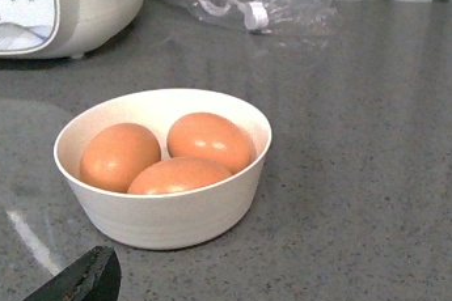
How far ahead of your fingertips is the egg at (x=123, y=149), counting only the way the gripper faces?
17.4 centimetres
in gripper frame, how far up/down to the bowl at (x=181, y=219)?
down by 9.0 centimetres
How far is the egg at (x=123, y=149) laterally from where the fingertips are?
left by 9.5 centimetres
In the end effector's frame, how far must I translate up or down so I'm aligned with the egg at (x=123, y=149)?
down by 7.7 centimetres
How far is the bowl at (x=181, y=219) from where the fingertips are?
16.8 centimetres
